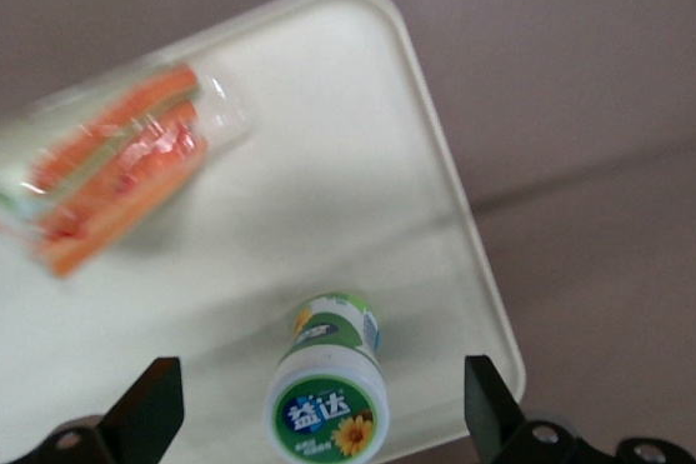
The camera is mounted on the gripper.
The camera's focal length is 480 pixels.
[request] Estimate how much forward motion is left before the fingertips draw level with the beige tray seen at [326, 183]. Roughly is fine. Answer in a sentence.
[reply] The beige tray seen at [326, 183] lies ahead of the gripper tips, along the gripper axis, by 4 in.
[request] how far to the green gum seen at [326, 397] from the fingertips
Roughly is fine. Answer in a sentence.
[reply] The gap between the jaw tips and the green gum seen at [326, 397] is about 1 in.
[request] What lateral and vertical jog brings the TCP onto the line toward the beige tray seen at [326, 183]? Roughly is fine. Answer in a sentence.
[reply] Before approaching the beige tray seen at [326, 183], the arm must first move 0 in left and 2 in up.
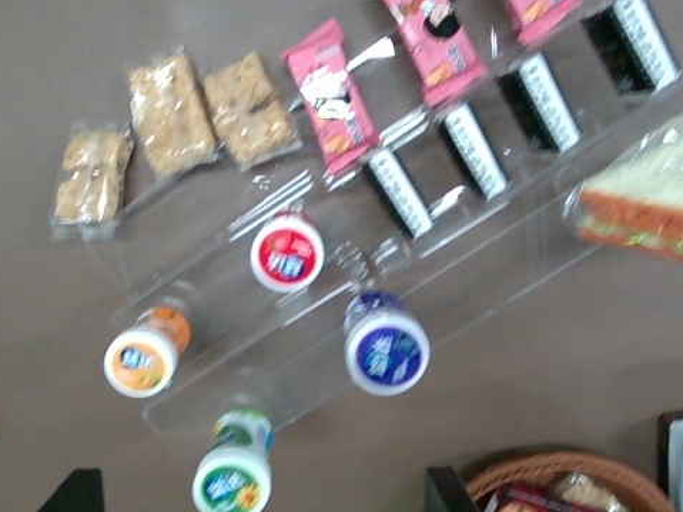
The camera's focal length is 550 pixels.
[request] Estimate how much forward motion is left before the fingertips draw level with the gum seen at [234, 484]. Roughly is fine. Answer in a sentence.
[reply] The gum seen at [234, 484] lies ahead of the gripper tips, along the gripper axis, by 9 in.
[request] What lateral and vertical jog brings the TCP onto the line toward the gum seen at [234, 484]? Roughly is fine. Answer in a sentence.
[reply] Before approaching the gum seen at [234, 484], the arm must first move 2 in left and 5 in down.
